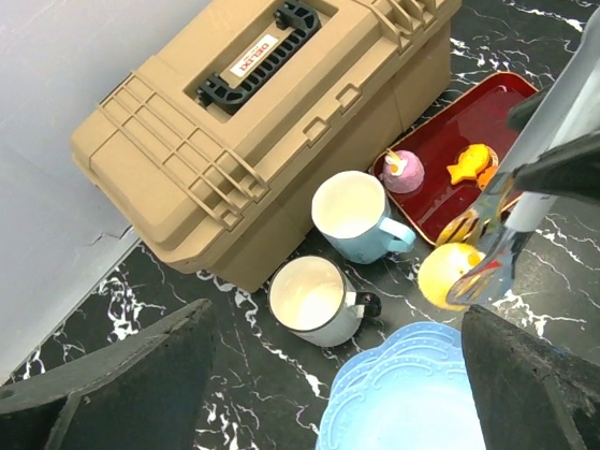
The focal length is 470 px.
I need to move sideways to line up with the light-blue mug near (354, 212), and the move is 1.3 cm right.
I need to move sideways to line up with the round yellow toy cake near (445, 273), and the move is 8.0 cm right.
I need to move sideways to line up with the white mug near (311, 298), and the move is 3.3 cm left.
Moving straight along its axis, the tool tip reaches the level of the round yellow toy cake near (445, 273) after 13.3 cm.
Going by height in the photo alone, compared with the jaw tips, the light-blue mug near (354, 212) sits higher.
